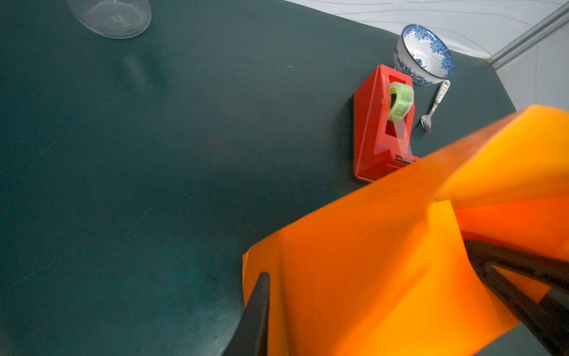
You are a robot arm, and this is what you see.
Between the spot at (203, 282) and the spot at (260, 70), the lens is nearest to the spot at (203, 282).
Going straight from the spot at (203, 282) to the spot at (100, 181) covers 144 millimetres.
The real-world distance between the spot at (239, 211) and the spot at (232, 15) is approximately 307 millimetres.
